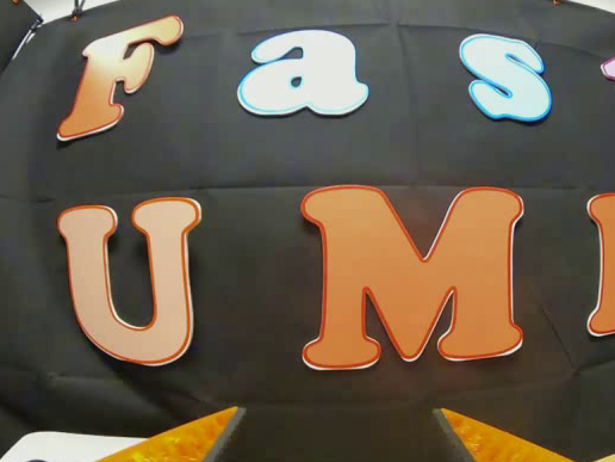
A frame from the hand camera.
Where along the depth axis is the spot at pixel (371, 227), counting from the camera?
I'd say 494 mm.
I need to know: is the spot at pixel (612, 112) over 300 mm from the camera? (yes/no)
Yes
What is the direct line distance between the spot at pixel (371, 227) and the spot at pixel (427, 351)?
Just about 206 mm.
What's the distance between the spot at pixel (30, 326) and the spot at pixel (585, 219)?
I get 909 mm.
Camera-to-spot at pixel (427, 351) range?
Estimated at 472 mm.
